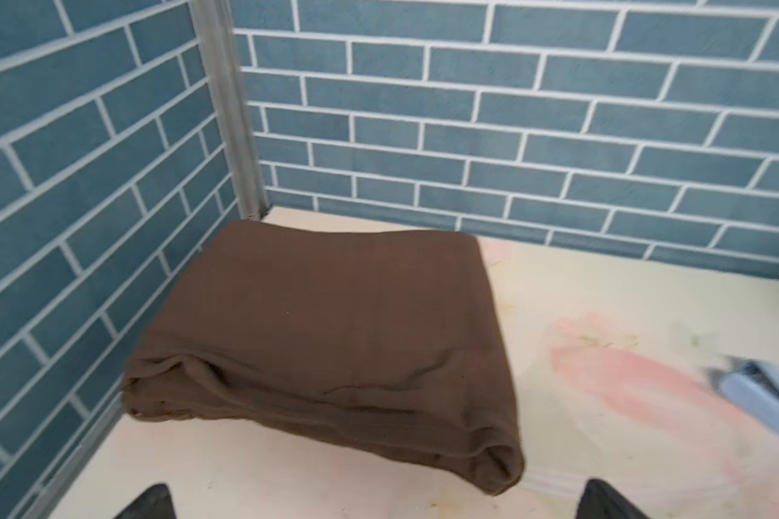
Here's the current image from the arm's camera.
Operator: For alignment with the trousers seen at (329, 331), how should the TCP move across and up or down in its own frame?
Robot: left: 4cm, down: 16cm
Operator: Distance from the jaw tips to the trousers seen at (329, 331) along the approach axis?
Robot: 28cm
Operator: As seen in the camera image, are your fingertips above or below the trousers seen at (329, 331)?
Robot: below
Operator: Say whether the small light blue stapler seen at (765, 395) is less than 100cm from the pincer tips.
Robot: yes
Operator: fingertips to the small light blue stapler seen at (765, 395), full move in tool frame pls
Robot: right: 35cm, down: 18cm, forward: 21cm
